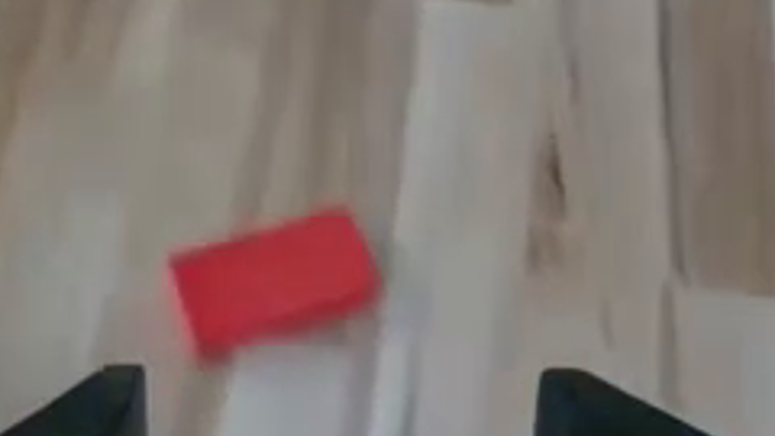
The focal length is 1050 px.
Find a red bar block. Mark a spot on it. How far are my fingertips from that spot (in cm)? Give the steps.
Where the fingertips would meet: at (362, 422), depth: about 11.0 cm
Red bar block: at (292, 276), depth: about 32.5 cm
Ahead = object depth - fingertip depth = 32.5 - 11.0 = 21.5 cm
Right of the fingertips: about -0.2 cm
Down from the fingertips: about -0.8 cm
Distance = sqrt(ahead^2 + right^2 + down^2) = sqrt(21.5^2 + (-0.2)^2 + (-0.8)^2) = 21.5 cm
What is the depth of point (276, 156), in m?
0.36
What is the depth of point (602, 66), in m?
0.38
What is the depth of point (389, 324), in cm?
33.5
